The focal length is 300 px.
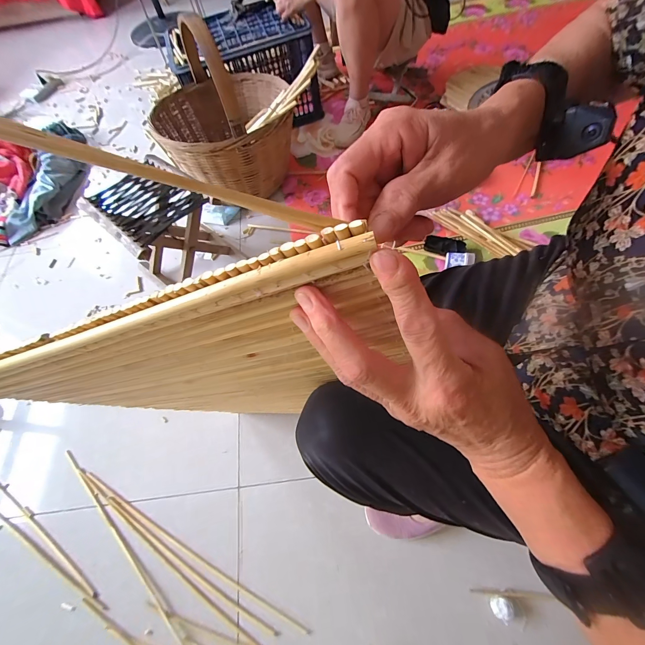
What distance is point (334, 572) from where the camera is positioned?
54.0 centimetres

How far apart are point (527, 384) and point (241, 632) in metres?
0.637

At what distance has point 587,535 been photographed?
0.550 feet

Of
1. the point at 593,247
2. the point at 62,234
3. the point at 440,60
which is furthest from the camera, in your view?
the point at 440,60

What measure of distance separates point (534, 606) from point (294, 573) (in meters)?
0.412

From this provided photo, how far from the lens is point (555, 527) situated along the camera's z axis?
175 millimetres

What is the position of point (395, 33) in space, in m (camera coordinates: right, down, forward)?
(0.234, -0.927, 0.963)

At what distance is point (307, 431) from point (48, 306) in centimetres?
101.5

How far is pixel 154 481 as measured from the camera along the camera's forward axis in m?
0.647

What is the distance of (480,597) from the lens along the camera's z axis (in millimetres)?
511

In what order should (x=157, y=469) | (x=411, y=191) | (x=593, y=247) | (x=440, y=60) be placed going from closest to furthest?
1. (x=411, y=191)
2. (x=593, y=247)
3. (x=157, y=469)
4. (x=440, y=60)

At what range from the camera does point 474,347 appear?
18.7 centimetres

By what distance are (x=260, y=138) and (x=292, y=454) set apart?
31.34 inches

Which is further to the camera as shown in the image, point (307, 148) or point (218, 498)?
point (307, 148)

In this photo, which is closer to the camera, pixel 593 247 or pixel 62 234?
pixel 593 247

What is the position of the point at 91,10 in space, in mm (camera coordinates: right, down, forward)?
(-1287, -1736, 1667)

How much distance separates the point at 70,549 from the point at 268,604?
42.5 cm

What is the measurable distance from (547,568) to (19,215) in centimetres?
146.5

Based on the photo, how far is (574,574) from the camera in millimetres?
169

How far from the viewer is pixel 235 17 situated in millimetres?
1023

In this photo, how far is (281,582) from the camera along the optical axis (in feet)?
1.790

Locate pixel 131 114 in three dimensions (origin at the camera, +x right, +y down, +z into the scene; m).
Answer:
(-0.830, -0.905, 1.306)

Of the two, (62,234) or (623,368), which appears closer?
(623,368)
